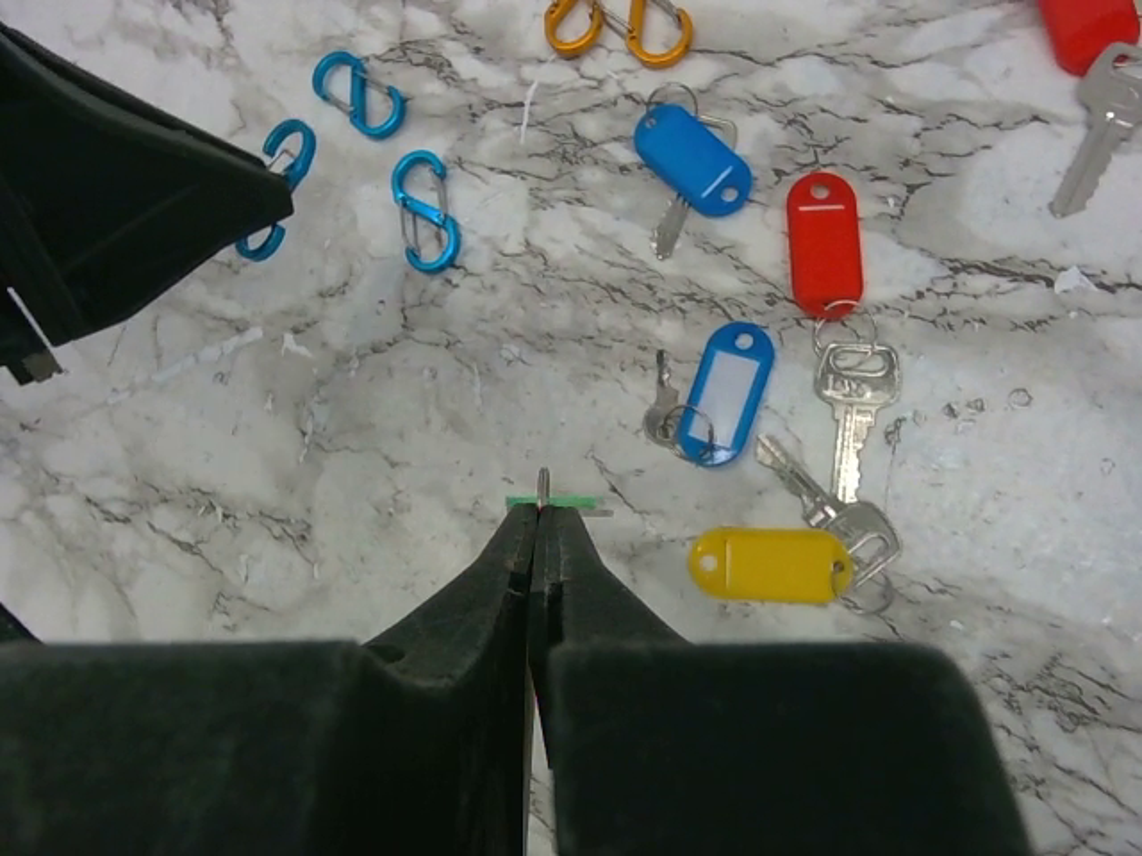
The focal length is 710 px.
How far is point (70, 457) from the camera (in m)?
0.322
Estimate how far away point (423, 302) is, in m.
0.272
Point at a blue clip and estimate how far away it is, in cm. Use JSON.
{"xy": [414, 209], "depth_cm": 27.3}
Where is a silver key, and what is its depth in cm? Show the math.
Location: (859, 375)
Edges: (857, 343), (857, 498)
Size in the image = 498 - 343 = 155 px
True size ≈ 4.8 cm
Distance = focal length × true size / size in the image = 710 × 4.8 / 155 = 22.0 cm
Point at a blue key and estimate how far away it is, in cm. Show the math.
Location: (684, 152)
Edges: (670, 186), (715, 136)
Size in the image = √((715 - 670)² + (186 - 136)²) = 67 px
True size ≈ 2.2 cm
Distance = focal length × true size / size in the image = 710 × 2.2 / 67 = 23.3 cm
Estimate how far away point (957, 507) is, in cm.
20.5
